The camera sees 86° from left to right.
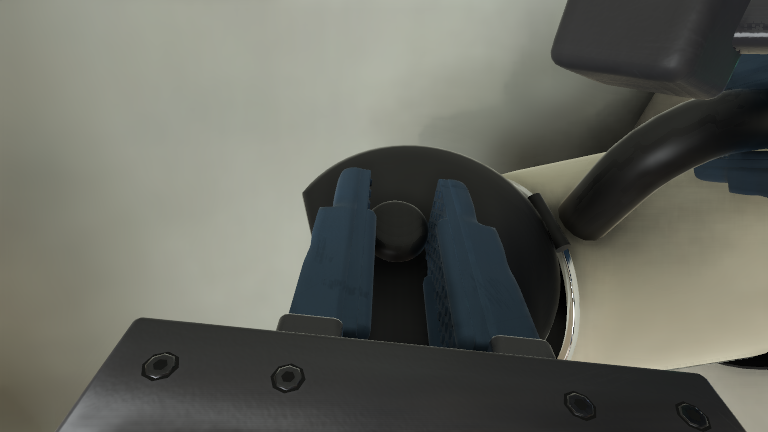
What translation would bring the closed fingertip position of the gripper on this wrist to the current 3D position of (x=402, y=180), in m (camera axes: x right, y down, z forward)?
(0.003, -0.013, 0.032)

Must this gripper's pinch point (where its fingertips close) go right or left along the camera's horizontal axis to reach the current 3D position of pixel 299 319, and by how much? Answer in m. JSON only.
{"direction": "left", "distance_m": 0.022}

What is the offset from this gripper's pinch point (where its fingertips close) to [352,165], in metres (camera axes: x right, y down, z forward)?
(-0.020, -0.020, 0.038)

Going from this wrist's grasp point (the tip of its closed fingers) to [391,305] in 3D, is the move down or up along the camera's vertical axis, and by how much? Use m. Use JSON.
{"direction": "down", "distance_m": 0.036}

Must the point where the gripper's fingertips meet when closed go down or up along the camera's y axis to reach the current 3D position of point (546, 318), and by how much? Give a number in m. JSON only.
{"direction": "down", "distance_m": 0.043}

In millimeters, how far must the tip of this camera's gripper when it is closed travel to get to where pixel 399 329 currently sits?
44

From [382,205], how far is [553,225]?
0.267ft

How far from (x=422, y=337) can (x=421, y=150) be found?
0.300 feet

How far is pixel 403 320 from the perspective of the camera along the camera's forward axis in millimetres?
151

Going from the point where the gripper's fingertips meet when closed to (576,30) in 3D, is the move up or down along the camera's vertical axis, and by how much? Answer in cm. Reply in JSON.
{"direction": "up", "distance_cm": 2.9}

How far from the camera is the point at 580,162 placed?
239mm

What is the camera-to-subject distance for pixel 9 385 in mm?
328

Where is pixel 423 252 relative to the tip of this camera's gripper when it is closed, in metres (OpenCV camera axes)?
(0.010, 0.018, 0.011)

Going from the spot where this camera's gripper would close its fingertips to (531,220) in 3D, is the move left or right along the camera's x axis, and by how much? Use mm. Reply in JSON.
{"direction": "right", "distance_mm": 59}

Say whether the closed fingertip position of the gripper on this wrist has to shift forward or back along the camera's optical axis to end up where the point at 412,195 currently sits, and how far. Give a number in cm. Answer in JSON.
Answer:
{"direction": "forward", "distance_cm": 2.7}

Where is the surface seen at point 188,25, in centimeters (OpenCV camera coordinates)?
(-9.8, -9.6, 20.8)

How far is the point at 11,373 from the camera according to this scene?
0.321m

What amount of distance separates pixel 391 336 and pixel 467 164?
91 mm

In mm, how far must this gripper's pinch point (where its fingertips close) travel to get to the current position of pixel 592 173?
85

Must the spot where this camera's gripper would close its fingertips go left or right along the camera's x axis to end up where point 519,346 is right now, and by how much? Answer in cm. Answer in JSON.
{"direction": "right", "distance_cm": 2.1}
